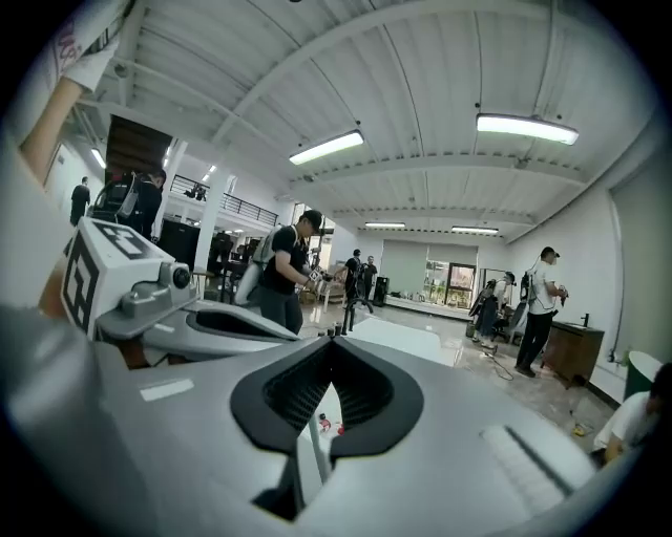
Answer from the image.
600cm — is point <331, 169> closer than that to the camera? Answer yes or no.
Yes.

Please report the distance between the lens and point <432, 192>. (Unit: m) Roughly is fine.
Roughly 2.70m.

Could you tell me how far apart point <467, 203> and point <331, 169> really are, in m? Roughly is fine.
Straight line: 2.92m.

